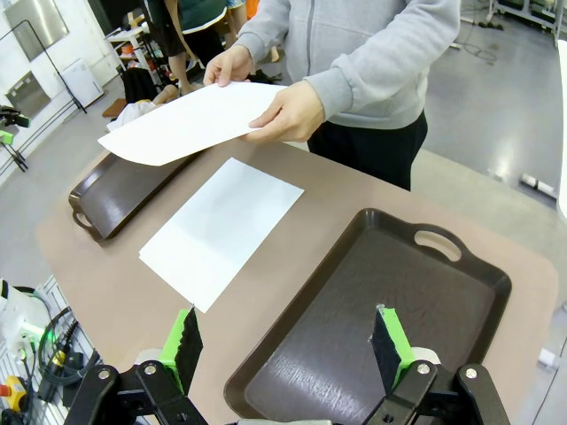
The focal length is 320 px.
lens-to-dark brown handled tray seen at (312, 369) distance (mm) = 422
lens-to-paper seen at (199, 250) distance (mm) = 589
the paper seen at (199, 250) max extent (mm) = 297
